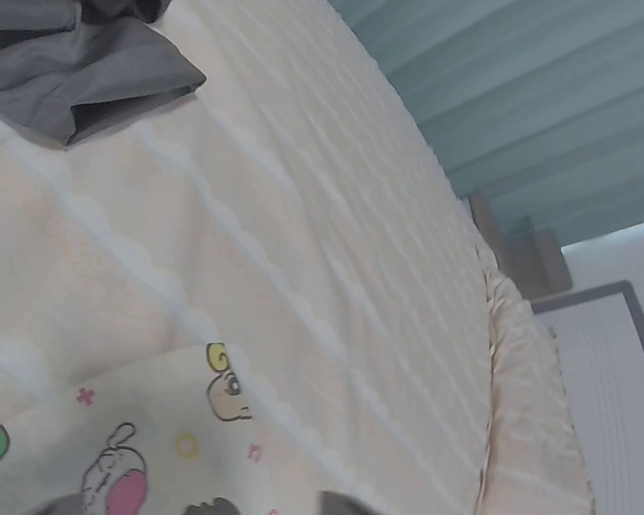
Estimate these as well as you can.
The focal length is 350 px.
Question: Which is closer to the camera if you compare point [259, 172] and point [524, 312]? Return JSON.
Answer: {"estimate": "point [259, 172]"}

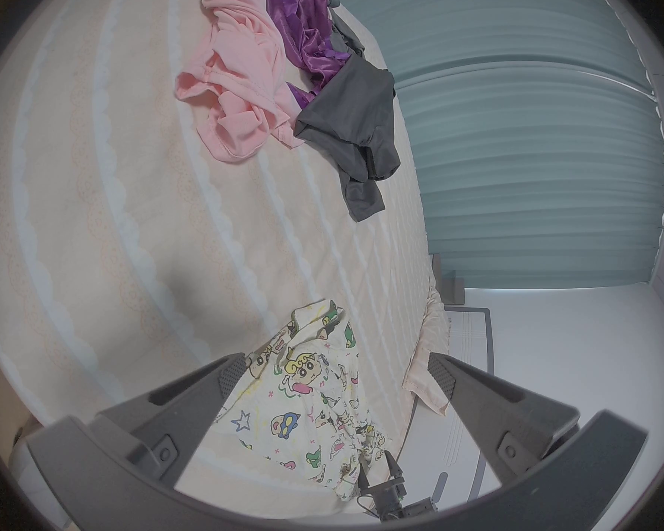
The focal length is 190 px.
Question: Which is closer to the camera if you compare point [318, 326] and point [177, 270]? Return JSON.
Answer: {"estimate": "point [177, 270]"}

